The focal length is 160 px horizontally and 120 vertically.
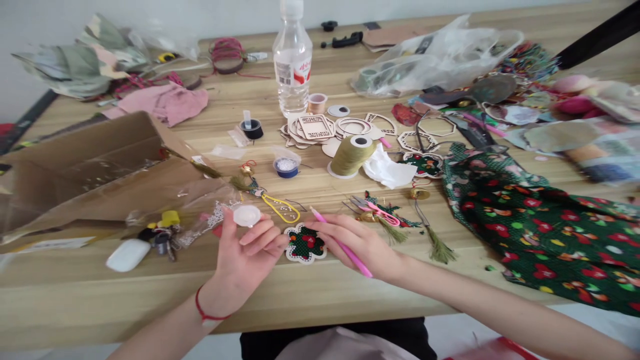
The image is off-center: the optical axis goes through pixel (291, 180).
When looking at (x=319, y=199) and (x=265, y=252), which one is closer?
(x=265, y=252)

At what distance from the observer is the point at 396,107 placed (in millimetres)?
404

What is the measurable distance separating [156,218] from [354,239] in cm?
34.6

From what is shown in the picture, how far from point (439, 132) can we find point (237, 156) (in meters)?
0.476

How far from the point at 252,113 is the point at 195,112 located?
15.9 centimetres

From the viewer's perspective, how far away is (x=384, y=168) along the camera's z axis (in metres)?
0.310

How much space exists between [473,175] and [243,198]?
452 mm

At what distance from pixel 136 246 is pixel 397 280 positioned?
0.407m

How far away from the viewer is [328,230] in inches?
7.34

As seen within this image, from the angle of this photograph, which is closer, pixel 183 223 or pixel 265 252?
pixel 265 252

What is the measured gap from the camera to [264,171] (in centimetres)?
33.9

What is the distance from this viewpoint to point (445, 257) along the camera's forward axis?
246 millimetres

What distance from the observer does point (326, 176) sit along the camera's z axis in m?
0.326

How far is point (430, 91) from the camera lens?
0.429 metres

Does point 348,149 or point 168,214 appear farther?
point 168,214

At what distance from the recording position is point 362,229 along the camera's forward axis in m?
0.195

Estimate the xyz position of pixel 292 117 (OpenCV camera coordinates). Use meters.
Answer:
(0.003, -0.191, 0.357)

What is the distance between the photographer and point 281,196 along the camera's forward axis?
0.309 metres

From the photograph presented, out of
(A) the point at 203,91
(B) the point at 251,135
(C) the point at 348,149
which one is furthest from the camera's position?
(A) the point at 203,91

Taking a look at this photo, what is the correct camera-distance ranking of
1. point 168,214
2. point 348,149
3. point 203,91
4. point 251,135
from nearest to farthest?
point 348,149
point 168,214
point 251,135
point 203,91

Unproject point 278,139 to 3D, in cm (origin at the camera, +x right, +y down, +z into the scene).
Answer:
(-3.1, -13.2, 37.9)

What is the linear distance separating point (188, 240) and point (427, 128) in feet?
1.963

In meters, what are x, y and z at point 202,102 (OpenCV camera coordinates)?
(-0.246, -0.287, 0.430)
